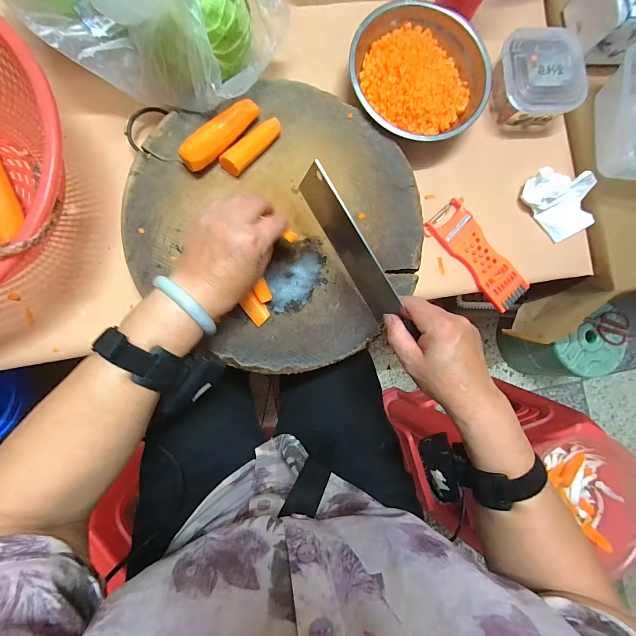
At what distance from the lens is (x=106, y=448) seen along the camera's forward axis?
25.8 cm

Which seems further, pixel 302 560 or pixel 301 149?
pixel 301 149

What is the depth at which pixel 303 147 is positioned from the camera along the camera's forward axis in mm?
413

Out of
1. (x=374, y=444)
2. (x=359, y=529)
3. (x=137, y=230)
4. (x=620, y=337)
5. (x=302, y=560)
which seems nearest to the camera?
(x=302, y=560)

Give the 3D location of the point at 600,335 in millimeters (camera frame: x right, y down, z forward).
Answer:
(895, 54, 1040)

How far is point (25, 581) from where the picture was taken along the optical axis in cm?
18.5

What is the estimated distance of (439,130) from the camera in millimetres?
442

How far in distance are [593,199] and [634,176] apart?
0.053 meters

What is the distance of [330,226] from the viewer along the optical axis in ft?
1.348

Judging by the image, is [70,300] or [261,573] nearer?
[261,573]

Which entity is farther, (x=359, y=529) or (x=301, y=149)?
(x=301, y=149)

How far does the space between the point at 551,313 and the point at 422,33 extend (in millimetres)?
464

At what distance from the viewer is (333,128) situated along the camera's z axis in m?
0.417

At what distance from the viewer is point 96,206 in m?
0.420

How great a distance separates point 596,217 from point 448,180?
0.759ft

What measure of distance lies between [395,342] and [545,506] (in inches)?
7.71

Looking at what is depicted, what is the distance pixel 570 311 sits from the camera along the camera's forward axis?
528 mm

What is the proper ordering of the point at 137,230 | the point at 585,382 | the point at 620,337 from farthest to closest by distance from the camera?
the point at 585,382 > the point at 620,337 > the point at 137,230

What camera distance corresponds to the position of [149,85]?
1.273 feet

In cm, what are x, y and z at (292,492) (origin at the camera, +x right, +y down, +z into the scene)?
(-2.6, 18.1, 34.0)

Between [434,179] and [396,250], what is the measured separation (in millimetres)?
138

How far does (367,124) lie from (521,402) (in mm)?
772

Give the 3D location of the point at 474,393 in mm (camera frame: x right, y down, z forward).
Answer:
(142, 69, 297)
